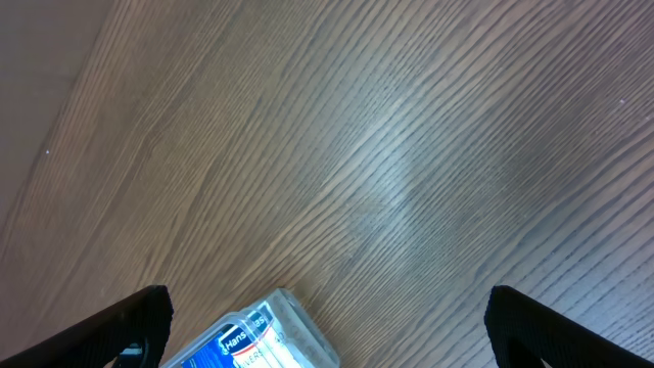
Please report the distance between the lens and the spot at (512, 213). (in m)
0.297 m

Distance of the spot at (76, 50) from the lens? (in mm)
436 mm

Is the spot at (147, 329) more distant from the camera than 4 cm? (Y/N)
Y

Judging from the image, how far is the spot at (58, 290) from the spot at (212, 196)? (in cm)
34.5 cm

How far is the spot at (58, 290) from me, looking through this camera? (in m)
0.522 m

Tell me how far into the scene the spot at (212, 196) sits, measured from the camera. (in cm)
40.6 cm

